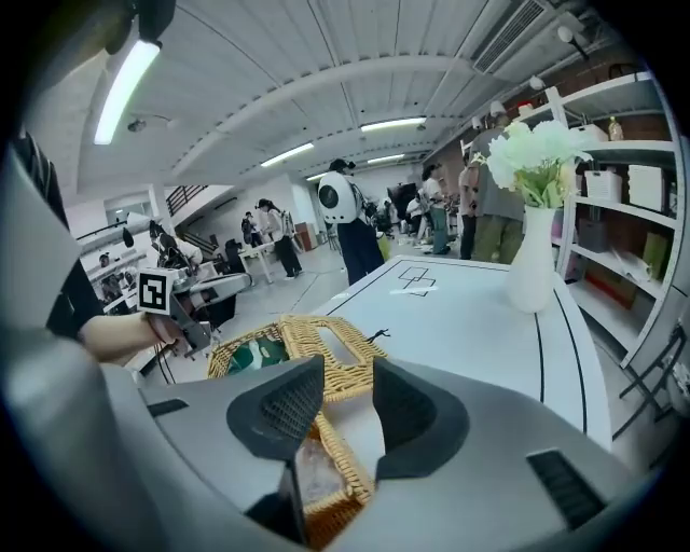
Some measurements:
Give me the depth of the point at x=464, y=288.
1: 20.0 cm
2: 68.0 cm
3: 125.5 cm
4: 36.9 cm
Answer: 4
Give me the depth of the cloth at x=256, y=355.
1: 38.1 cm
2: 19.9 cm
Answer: 2
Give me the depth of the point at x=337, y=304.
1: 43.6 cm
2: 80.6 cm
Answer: 1
